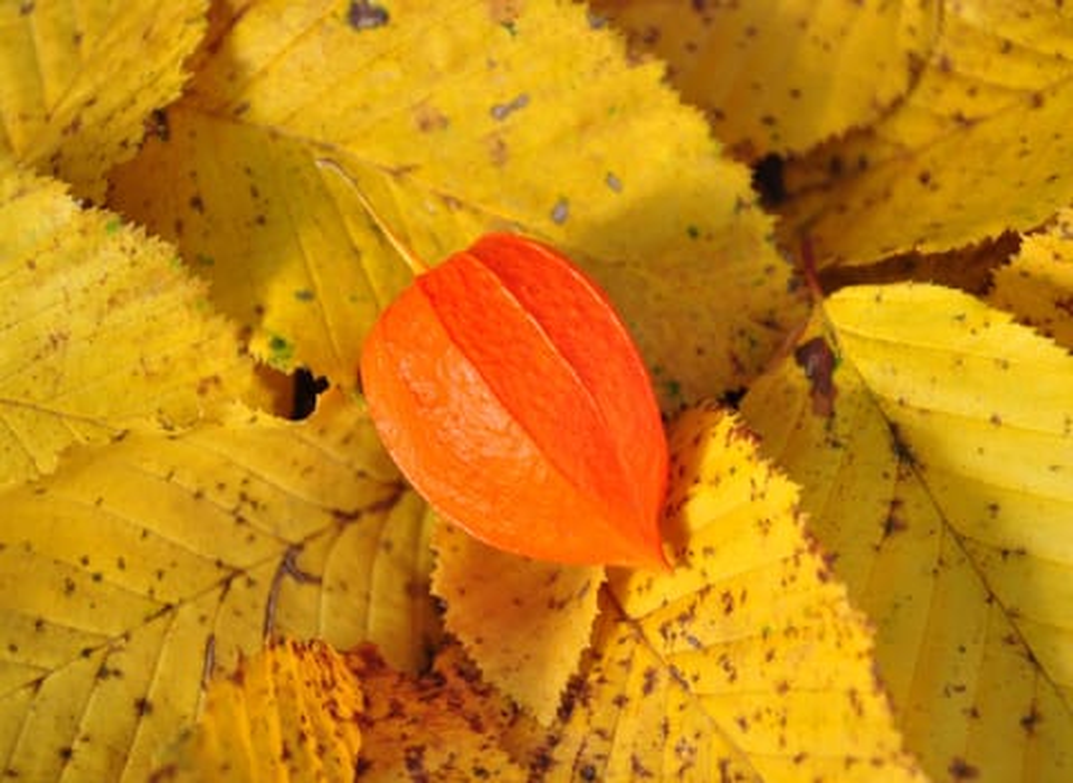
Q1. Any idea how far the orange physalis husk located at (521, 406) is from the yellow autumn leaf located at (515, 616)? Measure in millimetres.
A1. roughly 36 mm

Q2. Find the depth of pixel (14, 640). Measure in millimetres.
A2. Roughly 313 mm from the viewpoint.

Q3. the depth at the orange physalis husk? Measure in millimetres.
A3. Looks like 302 mm.

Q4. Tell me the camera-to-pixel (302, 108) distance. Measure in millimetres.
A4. Somewhere near 344 mm.

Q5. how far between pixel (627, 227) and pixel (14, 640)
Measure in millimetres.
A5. Roughly 104 mm.

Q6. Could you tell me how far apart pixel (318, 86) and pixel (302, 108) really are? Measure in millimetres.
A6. ~4 mm

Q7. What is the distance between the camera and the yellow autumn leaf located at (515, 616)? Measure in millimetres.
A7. 323 mm or so.

